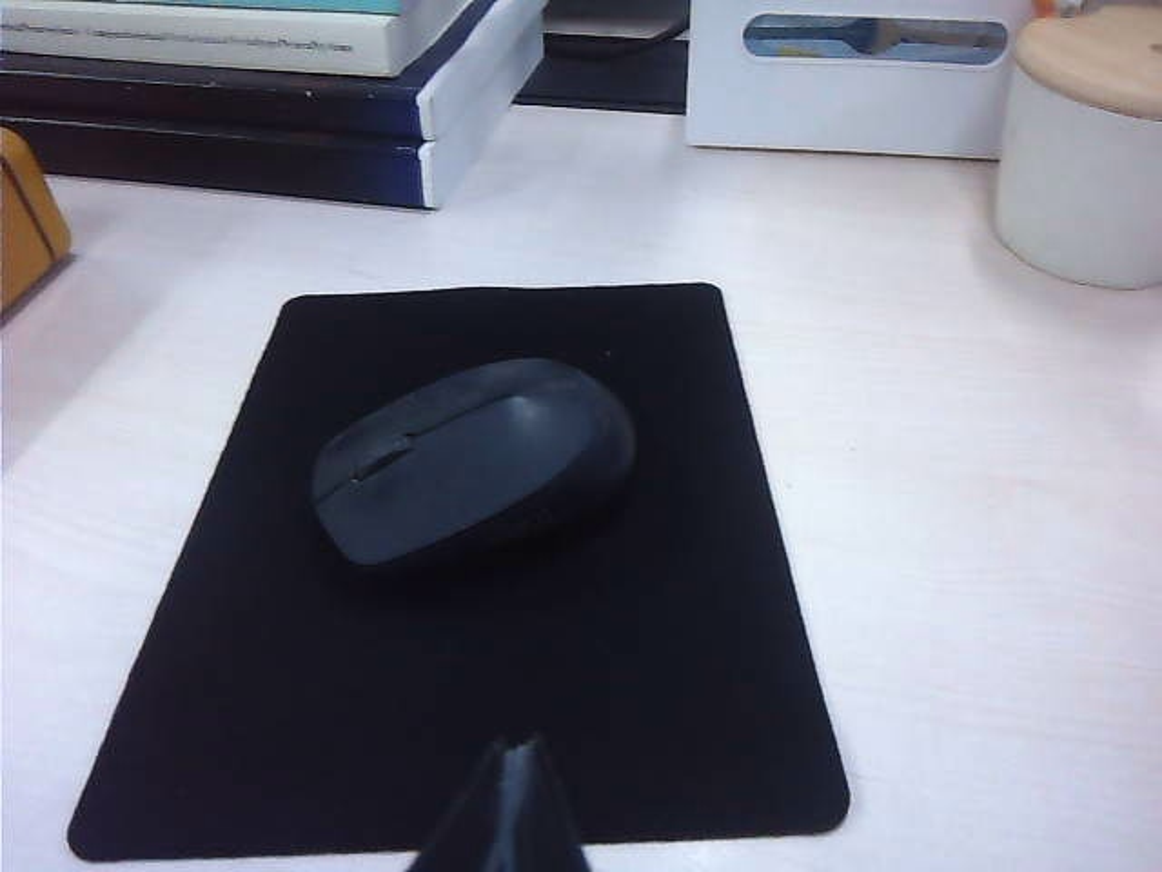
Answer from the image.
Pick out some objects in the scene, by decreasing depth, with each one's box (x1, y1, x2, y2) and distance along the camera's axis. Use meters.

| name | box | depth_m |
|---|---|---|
| white box | [686, 0, 1033, 158] | 0.405 |
| book | [0, 0, 467, 76] | 0.401 |
| book | [0, 20, 543, 209] | 0.398 |
| book | [0, 0, 545, 140] | 0.388 |
| orange case | [0, 129, 71, 311] | 0.348 |
| white jar with lid | [995, 5, 1162, 289] | 0.321 |
| black computer mouse | [310, 358, 635, 567] | 0.235 |
| black mouse pad | [69, 285, 848, 859] | 0.216 |

